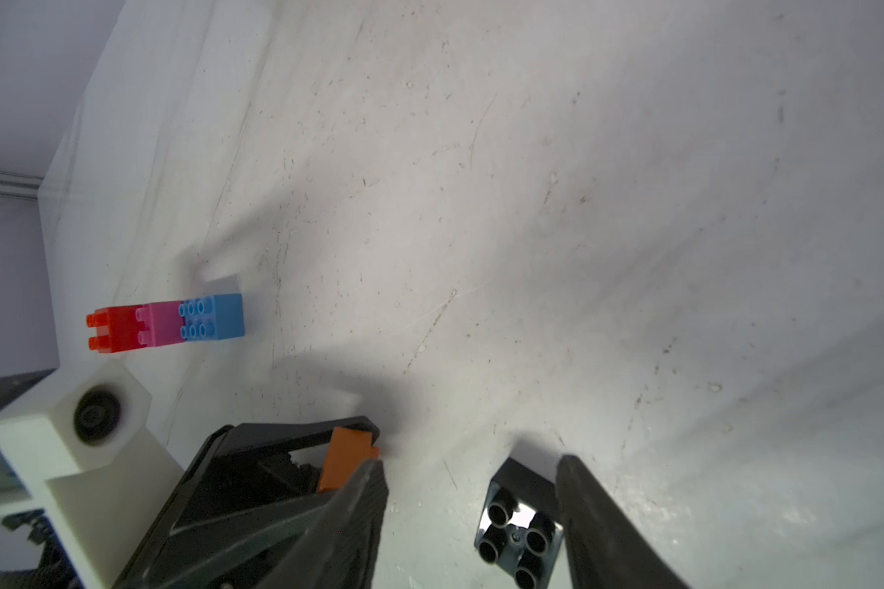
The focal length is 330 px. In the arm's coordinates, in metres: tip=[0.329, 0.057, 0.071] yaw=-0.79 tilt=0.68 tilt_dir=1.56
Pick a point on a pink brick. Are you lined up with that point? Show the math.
Pink brick: at (159, 315)
Where the gripper would land if lowered vertically: (535, 411)
Offset right in the image: about -0.282 m
Offset up in the image: about 0.031 m
Image right, in the arm's axes = (cos(yaw), sin(yaw)) = (cos(-0.79), sin(-0.79)) = (0.704, -0.710)
Image up, in the arm's axes = (-sin(yaw), cos(yaw)) = (0.710, 0.704)
Move = offset right * image right + offset up * image up = -0.282 * (0.704, -0.710) + 0.031 * (0.710, 0.704) = (-0.177, 0.222) m
New position = tip + move = (0.329, 0.057) + (-0.177, 0.222) = (0.152, 0.279) m
Length of the move = sqrt((-0.177)^2 + 0.222^2) = 0.284 m
Lined up (within 0.02 m)? 0.284 >= 0.02, so no
